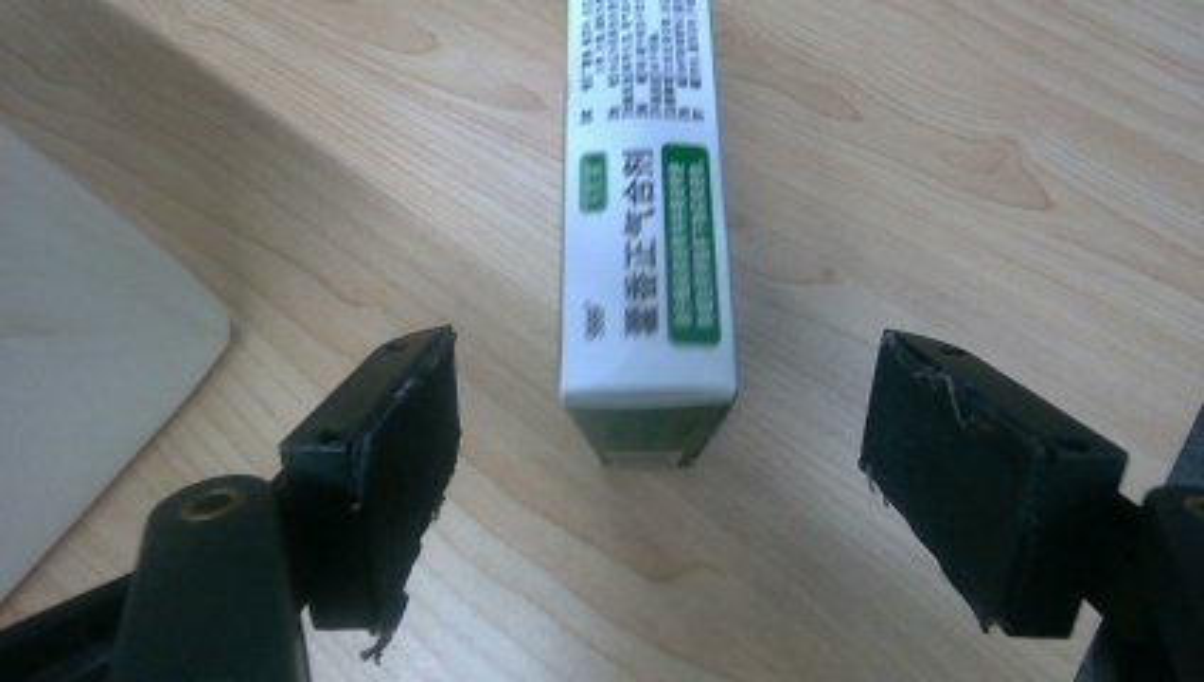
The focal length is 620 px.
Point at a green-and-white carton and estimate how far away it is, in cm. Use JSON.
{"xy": [646, 305], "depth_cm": 9.8}
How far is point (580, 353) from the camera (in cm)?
9.7
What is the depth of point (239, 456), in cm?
18.9
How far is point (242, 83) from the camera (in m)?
0.23
